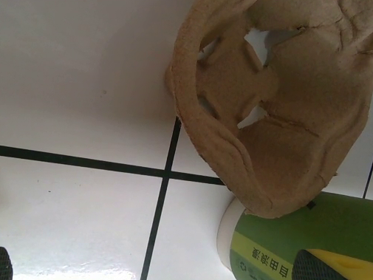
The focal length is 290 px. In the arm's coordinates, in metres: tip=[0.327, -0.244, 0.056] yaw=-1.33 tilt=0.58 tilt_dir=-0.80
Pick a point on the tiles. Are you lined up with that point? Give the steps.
Tiles: pixel (46, 66)
Spot straight below the gripper: (99, 214)
Gap right in the image ≈ -0.020 m
Gap up in the image ≈ 0.065 m
Image right, in the arm's axes = (cos(yaw), sin(yaw)) = (cos(-1.33), sin(-1.33)) = (0.238, -0.971)
Image up, in the arm's axes = (-sin(yaw), cos(yaw)) = (0.971, 0.238)
Move = gap right · image right + gap up · image up = -0.020 · (0.238, -0.971) + 0.065 · (0.971, 0.238) = (0.058, 0.035) m
New position = tip + move = (0.327, -0.244) + (0.058, 0.035) = (0.385, -0.209) m
Distance to move = √(0.058² + 0.035²) = 0.068 m
Lined up (within 0.02 m)? 0.068 ≥ 0.02, so no
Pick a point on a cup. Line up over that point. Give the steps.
Cup: pixel (267, 251)
Spot straight below the gripper: (99, 214)
Gap right in the image ≈ 0.068 m
Gap up in the image ≈ -0.019 m
Image right, in the arm's axes = (cos(yaw), sin(yaw)) = (cos(-1.33), sin(-1.33)) = (0.238, -0.971)
Image up, in the arm's axes = (-sin(yaw), cos(yaw)) = (0.971, 0.238)
Move = gap right · image right + gap up · image up = 0.068 · (0.238, -0.971) + (-0.019) · (0.971, 0.238) = (-0.002, -0.071) m
New position = tip + move = (0.327, -0.244) + (-0.002, -0.071) = (0.325, -0.315) m
Distance to move = √((-0.002)² + (-0.071)²) = 0.071 m
Lined up already (within 0.02 m)? 0.071 ≥ 0.02, so no
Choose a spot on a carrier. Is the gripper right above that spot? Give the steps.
Carrier: pixel (267, 88)
Spot straight below the gripper: (99, 214)
Gap right in the image ≈ 0.100 m
Gap up in the image ≈ 0.059 m
Image right, in the arm's axes = (cos(yaw), sin(yaw)) = (cos(-1.33), sin(-1.33)) = (0.238, -0.971)
Image up, in the arm's axes = (-sin(yaw), cos(yaw)) = (0.971, 0.238)
Move = gap right · image right + gap up · image up = 0.100 · (0.238, -0.971) + 0.059 · (0.971, 0.238) = (0.081, -0.083) m
New position = tip + move = (0.327, -0.244) + (0.081, -0.083) = (0.408, -0.327) m
Distance to move = √(0.081² + (-0.083)²) = 0.116 m
Lined up (within 0.02 m)? 0.116 ≥ 0.02, so no
